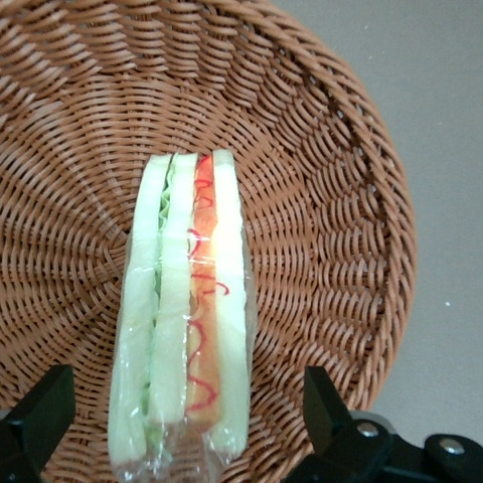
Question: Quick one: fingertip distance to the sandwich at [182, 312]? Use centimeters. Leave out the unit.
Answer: 2.9

